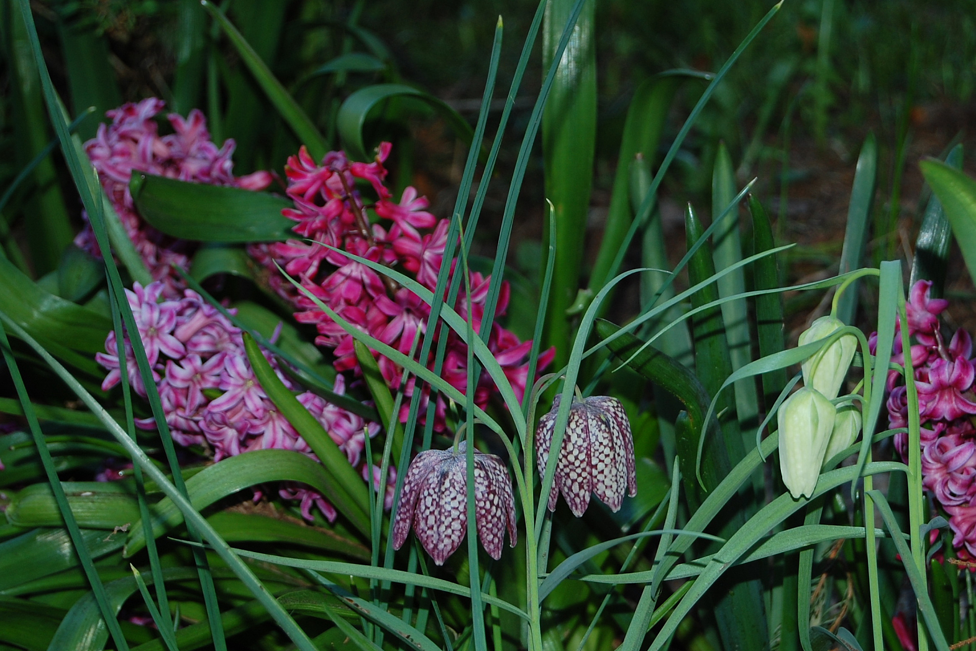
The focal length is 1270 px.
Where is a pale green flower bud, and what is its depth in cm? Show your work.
Position in the image: (803, 439)
Endpoints: (797, 497), (809, 388)
Size in pixels = √((809 - 797)² + (497 - 388)²) = 110 px
True size ≈ 3.5 cm
Depth = focal length × true size / size in pixels = 1270 × 3.5 / 110 = 40.4 cm
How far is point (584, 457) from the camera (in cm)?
45.0
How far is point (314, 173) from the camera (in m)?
0.558
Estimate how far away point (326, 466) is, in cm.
56.4
